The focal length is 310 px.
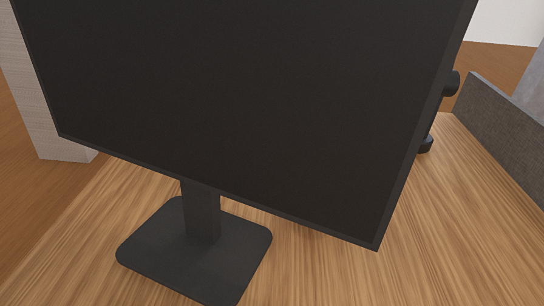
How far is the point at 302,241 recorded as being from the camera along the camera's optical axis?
21.98 inches

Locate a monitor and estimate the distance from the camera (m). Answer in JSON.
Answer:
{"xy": [247, 115], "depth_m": 0.350}

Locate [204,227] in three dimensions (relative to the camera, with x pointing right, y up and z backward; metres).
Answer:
(-0.110, -0.122, -0.509)

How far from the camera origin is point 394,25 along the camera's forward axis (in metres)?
0.25

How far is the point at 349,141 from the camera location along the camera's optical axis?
31.5cm

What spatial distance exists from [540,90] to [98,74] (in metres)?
2.56

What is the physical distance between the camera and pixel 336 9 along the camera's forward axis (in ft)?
0.85

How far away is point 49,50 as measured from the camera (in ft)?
1.41

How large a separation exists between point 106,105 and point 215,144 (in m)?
0.18

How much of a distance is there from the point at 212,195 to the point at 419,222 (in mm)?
417

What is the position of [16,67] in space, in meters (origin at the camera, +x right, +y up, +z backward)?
(-1.127, 0.378, -1.379)

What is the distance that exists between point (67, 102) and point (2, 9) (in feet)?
3.91

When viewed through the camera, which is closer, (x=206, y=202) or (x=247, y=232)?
(x=206, y=202)

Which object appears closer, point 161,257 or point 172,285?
point 172,285

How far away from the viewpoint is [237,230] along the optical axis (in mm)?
555

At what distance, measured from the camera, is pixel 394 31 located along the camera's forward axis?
0.822 ft

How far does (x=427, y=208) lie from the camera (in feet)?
2.15

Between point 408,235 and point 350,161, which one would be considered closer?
point 350,161
